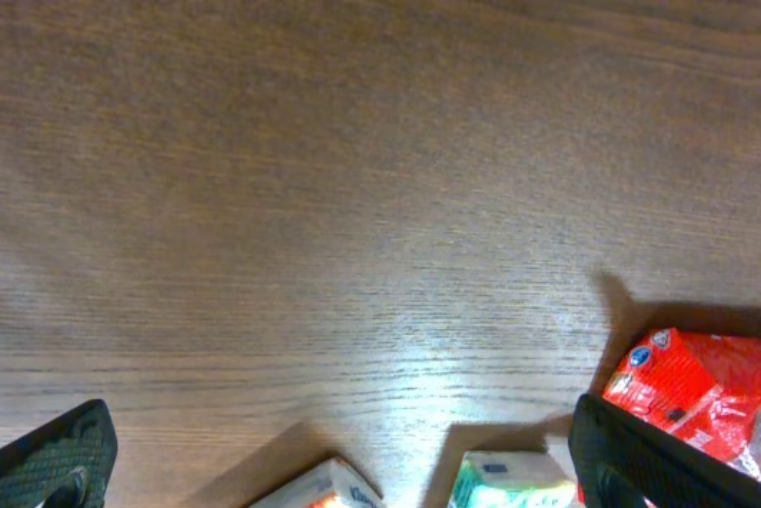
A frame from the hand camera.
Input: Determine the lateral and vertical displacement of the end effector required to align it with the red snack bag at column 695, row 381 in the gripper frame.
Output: Right by 15.6 centimeters, down by 6.7 centimeters
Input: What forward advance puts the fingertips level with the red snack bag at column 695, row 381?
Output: 8.9 centimeters
